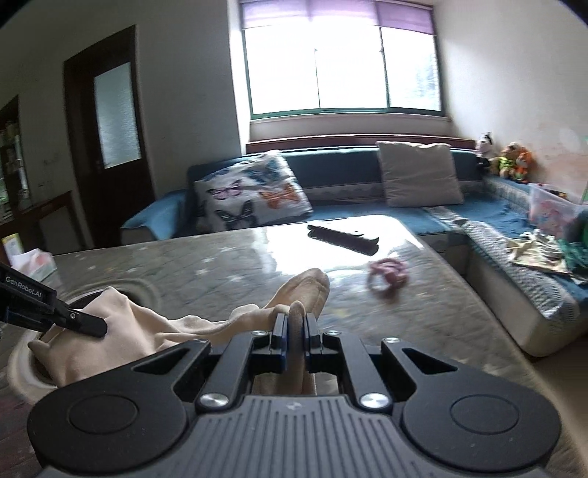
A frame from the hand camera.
How much is the distance from the black brush @ 342,239 to point 508,343?
1. 0.16 m 2. 0.35 m
=> 2
Which one is deeper in the image, point 75,242 or the black brush @ 342,239?
1. the black brush @ 342,239 2. point 75,242
=> 2
Compute the depth of point 312,63 in camera coordinates.
1. 18.99 m 2. 2.20 m 3. 4.51 m 4. 9.26 m
=> 2
From where the camera sits, does point 384,228 lie nearer than point 505,205?
1. No 2. Yes
=> 2
